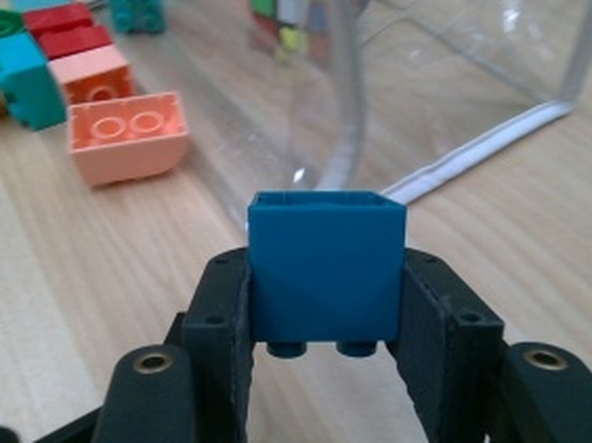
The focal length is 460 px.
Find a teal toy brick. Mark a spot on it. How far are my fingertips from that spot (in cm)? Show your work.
Where the fingertips would meet: at (321, 278), depth ≈ 11.2 cm
Teal toy brick: at (24, 78), depth ≈ 20.4 cm
Forward = object depth - fingertip depth = 20.4 - 11.2 = 9.2 cm
Right of the fingertips ≈ -12.6 cm
Down from the fingertips ≈ -8.5 cm
Straight-line distance = √(forward² + right² + down²) = √(9.2² + (-12.6)² + (-8.5)²) = 17.8 cm
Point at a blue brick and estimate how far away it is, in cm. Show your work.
Pixel: (326, 236)
Edges: (252, 272), (399, 272)
Size in pixels = 399 - 252 = 147 px
Physical size ≈ 2.9 cm
Depth = focal length × physical size / size in pixels = 460 × 2.9 / 147 = 9.1 cm
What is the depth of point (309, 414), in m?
0.148
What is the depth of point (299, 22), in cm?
25.0
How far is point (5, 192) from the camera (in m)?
0.200
